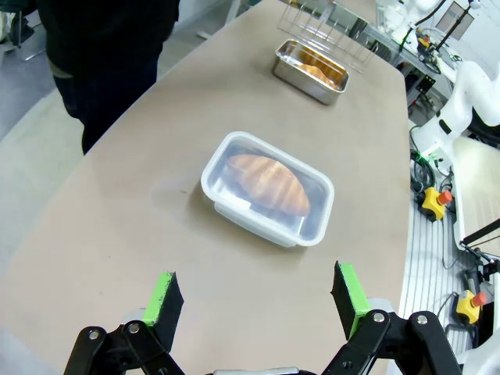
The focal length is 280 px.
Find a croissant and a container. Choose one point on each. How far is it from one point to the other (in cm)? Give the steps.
Croissant: pixel (264, 179), depth ≈ 42.1 cm
Container: pixel (280, 201), depth ≈ 42.3 cm
Offset across the image ≈ 4.0 cm
Depth offset = 42.3 - 42.1 = 0.2 cm
Straight-line distance = √(offset across the image² + depth offset²) = √(4.0² + 0.2²) = 4.0 cm
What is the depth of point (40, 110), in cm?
135.5
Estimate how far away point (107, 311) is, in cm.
30.7
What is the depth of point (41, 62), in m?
1.489
